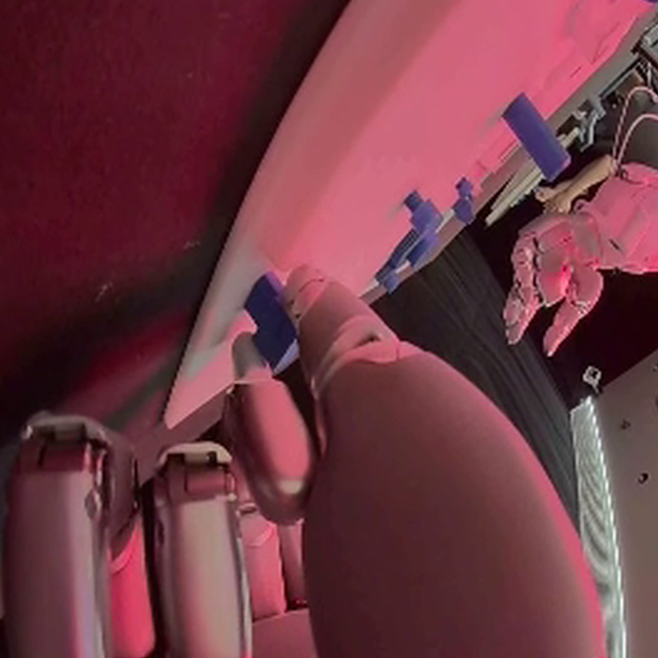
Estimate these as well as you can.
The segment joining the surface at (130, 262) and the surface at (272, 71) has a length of 0.05m.
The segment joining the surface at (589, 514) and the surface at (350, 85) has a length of 2.25m.
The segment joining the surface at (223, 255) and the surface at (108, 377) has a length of 0.05m.
